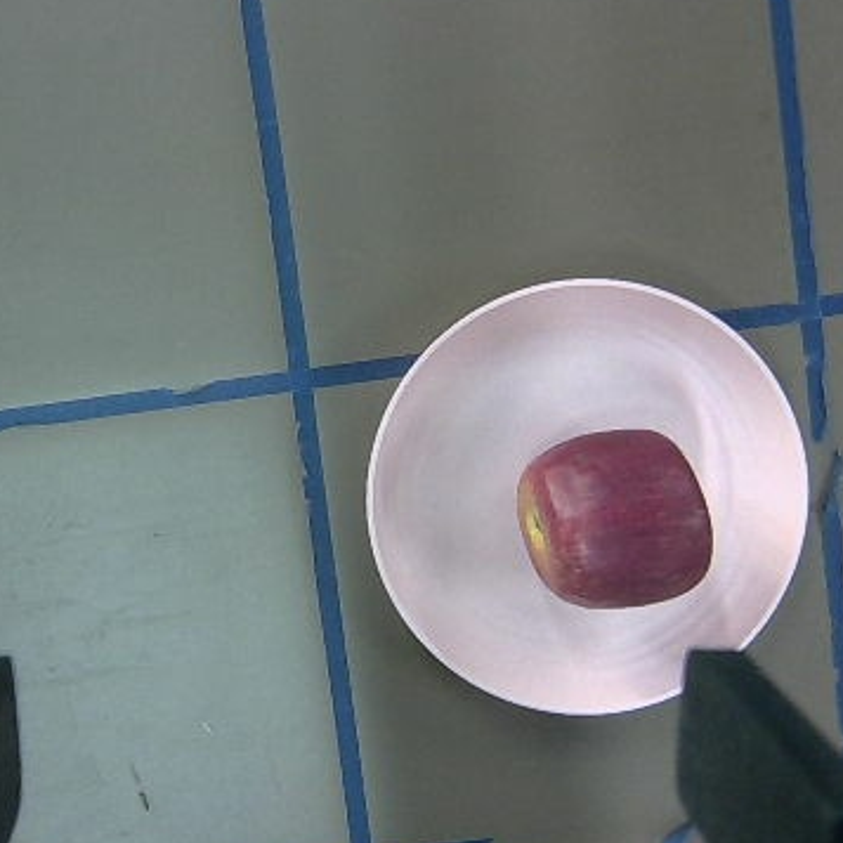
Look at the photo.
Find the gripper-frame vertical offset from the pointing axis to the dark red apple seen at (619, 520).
down by 62 mm
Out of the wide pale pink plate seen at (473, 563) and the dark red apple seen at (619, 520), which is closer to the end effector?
the dark red apple
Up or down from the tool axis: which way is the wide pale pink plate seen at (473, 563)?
down
